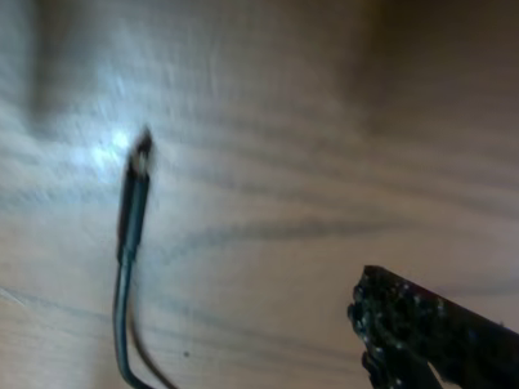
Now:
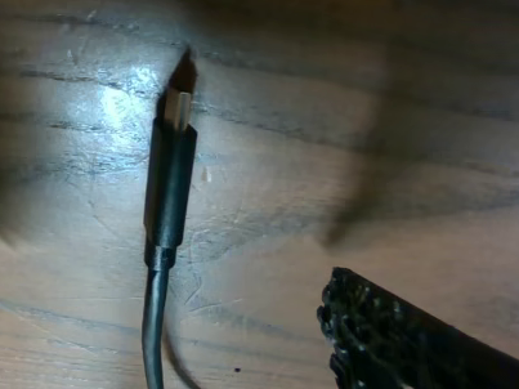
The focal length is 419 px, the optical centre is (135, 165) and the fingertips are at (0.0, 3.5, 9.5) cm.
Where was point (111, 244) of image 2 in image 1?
[94, 249]
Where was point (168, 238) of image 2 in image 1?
[131, 245]
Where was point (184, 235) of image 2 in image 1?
[145, 246]
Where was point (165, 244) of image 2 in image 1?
[130, 248]
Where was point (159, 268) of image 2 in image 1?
[124, 271]
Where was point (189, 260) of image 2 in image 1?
[149, 264]
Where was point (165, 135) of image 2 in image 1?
[131, 181]
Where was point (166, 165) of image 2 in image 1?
[130, 199]
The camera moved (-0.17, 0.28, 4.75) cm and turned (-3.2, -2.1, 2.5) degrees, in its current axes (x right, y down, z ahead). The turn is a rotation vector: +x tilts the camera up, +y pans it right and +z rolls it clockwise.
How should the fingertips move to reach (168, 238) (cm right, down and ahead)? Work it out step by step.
Match in image 1: (131, 245)
Lens distortion: small
Without the rotation = (131, 245) rotated by (3.2, 2.1, -2.5) degrees = (149, 221)
Disparity in x = 149 - 168 = -19 px
Pixels from centre = 149 - 135 = 14 px
Depth = (focal length × move right - pixels from centre × move ahead) / disparity = (419 × (-0.17) - 14 × 4.75) / (-19) = (-71.23 - 66.5) / (-19) = -137.73 / (-19) = 7.2 cm
Right of the camera = (x - centre x) × depth / focal length = (168 - 135) × 7.2 / 419 = 0.6 cm
Down from the camera = (y - centre y) × depth / focal length = (238 - 165) × 7.2 / 419 = 1.3 cm
From the fingertips = (right, down, depth) - fingertips = (0.6, 1.3, 7.2) - (0.0, 3.5, 9.5) = (0.6, -2.2, -2.3) cm
Between the fingers? no
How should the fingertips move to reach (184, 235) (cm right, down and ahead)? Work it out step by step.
Match in image 1: (145, 246)
Lens distortion: small
Without the rotation = (145, 246) rotated by (3.2, 2.1, -2.5) degrees = (163, 221)
Disparity in x = 163 - 184 = -21 px
Pixels from centre = 163 - 135 = 28 px
Depth = (focal length × move right - pixels from centre × move ahead) / disparity = (419 × (-0.17) - 28 × 4.75) / (-21) = (-71.23 - 133) / (-21) = -204.23 / (-21) = 9.7 cm
Right of the camera = (x - centre x) × depth / focal length = (184 - 135) × 9.7 / 419 = 1.1 cm
Down from the camera = (y - centre y) × depth / focal length = (235 - 165) × 9.7 / 419 = 1.6 cm
From the fingertips = (right, down, depth) - fingertips = (1.1, 1.6, 9.7) - (0.0, 3.5, 9.5) = (1.1, -1.9, 0.2) cm
Between the fingers? maybe
